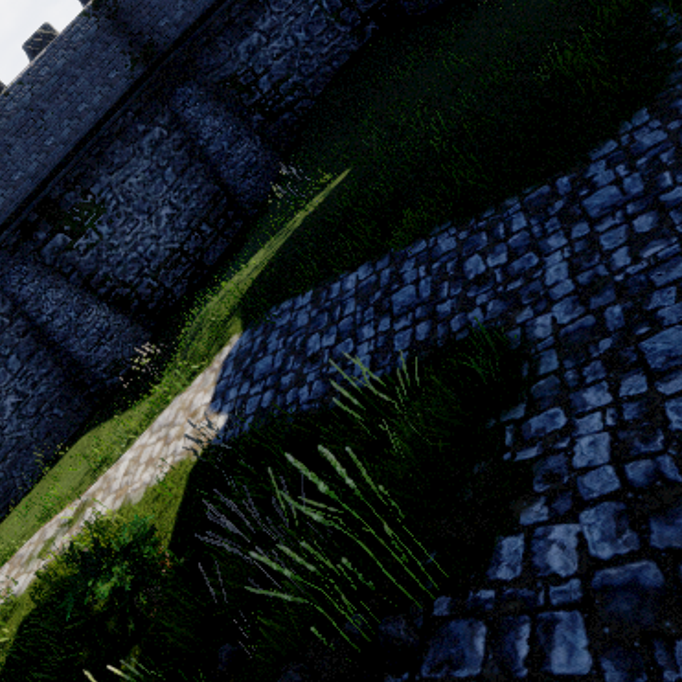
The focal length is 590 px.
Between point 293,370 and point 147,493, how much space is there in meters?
3.26

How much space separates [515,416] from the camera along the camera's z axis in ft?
18.5

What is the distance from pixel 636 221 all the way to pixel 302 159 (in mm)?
11807

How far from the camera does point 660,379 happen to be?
194 inches

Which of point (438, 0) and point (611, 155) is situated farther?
point (438, 0)

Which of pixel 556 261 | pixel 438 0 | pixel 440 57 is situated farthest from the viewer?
pixel 438 0

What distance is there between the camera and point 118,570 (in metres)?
7.36

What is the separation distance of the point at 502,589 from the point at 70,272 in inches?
731

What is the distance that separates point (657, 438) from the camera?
448 cm

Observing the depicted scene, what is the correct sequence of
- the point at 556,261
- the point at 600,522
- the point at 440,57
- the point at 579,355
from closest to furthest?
the point at 600,522 < the point at 579,355 < the point at 556,261 < the point at 440,57

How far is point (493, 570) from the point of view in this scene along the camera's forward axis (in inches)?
166

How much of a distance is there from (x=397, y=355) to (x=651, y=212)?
3.30 meters

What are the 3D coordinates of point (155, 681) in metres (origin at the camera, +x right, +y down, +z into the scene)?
(-2.16, 3.85, 6.92)

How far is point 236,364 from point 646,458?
7.41m

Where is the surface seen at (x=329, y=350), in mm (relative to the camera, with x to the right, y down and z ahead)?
(-208, 107, 9053)

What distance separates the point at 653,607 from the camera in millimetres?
3562

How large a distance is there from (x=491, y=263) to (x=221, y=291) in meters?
8.84

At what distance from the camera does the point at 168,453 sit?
403 inches

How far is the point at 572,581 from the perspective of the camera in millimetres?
3871

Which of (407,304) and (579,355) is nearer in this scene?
(579,355)

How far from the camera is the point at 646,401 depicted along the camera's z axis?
15.8 ft

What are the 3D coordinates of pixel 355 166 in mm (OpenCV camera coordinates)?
(297, -3982, 13132)

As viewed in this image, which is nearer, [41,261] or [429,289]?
[429,289]
